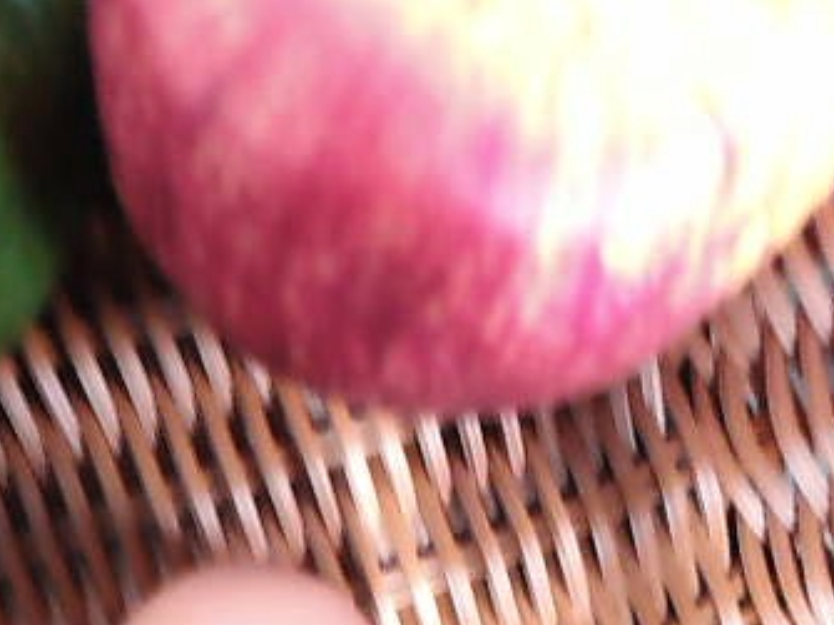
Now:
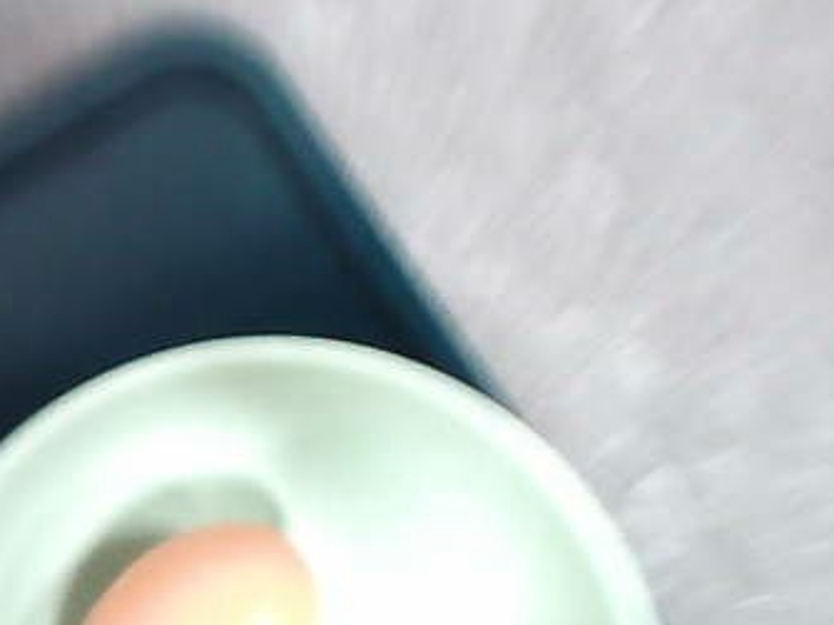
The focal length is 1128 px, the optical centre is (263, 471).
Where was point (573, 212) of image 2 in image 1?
out of view
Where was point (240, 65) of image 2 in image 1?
out of view
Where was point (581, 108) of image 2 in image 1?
out of view
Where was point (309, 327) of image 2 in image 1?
out of view
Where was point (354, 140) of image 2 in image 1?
out of view
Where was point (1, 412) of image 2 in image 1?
out of view
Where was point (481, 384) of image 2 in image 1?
out of view
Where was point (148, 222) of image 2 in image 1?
out of view
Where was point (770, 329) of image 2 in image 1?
out of view
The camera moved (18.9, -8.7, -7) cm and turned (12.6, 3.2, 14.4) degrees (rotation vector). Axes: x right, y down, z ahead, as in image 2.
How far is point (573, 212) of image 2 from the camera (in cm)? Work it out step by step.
In image 1: out of view, so can't triangulate
Estimated depth ≈ 27.5 cm
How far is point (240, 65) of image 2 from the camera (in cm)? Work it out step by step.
In image 1: out of view, so can't triangulate
Estimated depth ≈ 26.7 cm
